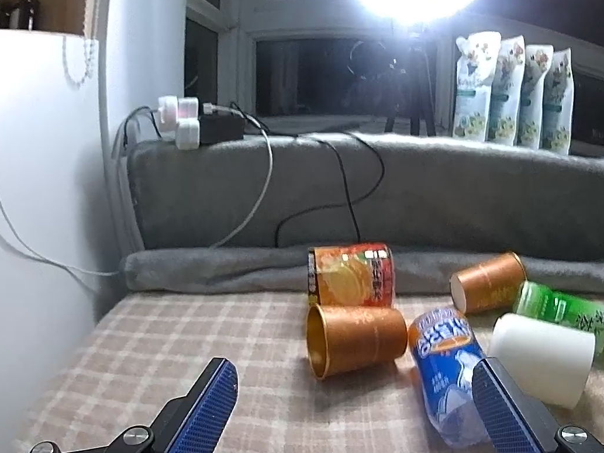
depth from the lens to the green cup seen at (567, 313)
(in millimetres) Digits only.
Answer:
334
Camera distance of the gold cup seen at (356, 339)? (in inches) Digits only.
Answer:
12.0
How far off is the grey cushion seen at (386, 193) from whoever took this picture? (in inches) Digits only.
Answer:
18.5
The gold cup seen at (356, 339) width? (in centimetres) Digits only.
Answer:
5.8
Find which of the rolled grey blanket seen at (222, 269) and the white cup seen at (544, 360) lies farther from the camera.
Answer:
rolled grey blanket
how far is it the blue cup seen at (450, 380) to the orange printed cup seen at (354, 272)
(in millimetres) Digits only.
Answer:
174
